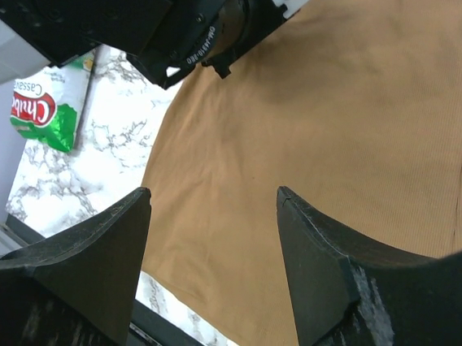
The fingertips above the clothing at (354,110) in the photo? No.
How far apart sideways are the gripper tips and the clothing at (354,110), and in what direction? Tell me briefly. Maybe 12 cm to the right.
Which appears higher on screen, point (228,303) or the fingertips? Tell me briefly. In the photo, the fingertips appear higher than point (228,303).
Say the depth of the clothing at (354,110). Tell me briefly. 28 cm.
